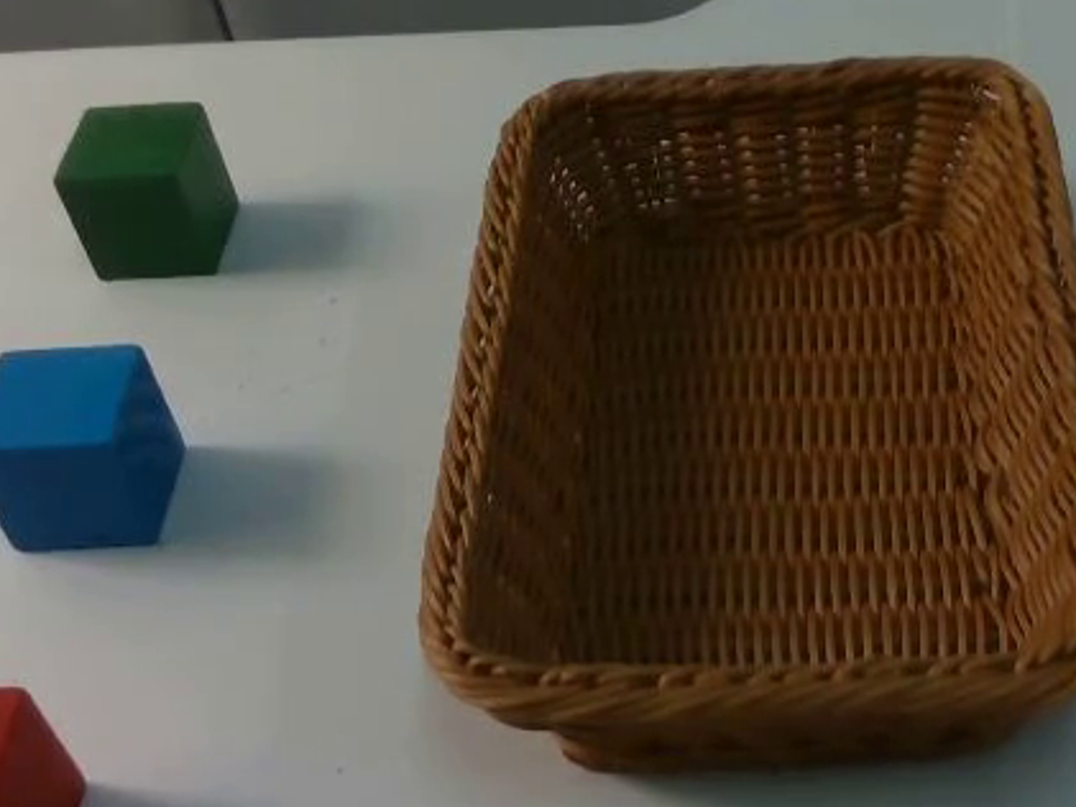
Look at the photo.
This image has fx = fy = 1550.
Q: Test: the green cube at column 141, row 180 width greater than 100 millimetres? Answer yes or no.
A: no
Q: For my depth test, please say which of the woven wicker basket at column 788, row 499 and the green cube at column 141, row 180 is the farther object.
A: the green cube
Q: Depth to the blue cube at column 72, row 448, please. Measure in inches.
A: roughly 20.0 inches
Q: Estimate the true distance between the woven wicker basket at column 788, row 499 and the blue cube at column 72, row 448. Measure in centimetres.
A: roughly 23.5 centimetres
